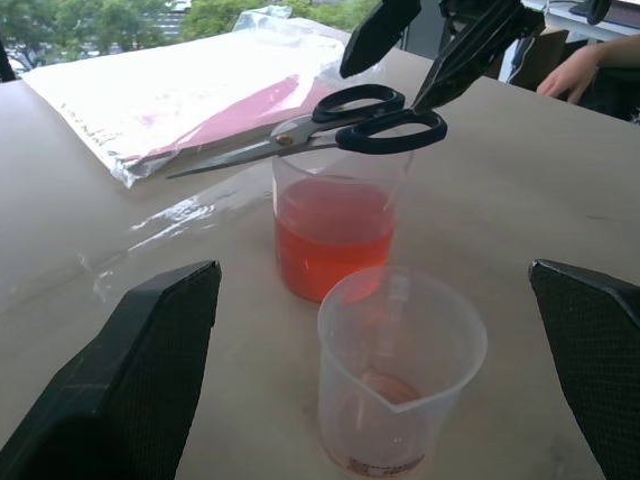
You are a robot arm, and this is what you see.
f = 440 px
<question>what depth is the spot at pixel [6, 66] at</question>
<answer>0.659m</answer>
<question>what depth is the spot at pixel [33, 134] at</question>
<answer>0.446m</answer>
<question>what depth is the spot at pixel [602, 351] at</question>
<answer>0.072m</answer>
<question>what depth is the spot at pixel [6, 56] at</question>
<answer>0.655m</answer>
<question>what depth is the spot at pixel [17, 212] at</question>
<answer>0.350m</answer>
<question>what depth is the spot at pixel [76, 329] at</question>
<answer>0.271m</answer>
